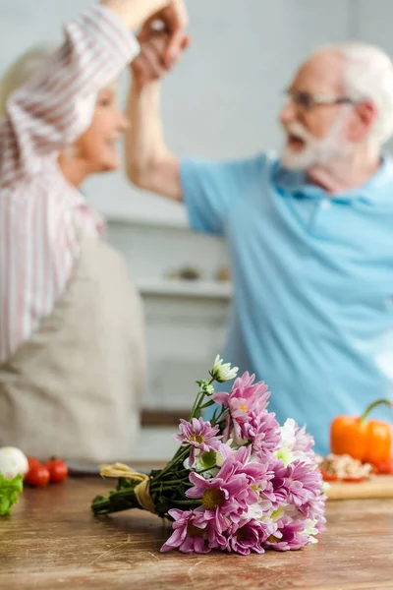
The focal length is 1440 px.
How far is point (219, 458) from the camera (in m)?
1.542
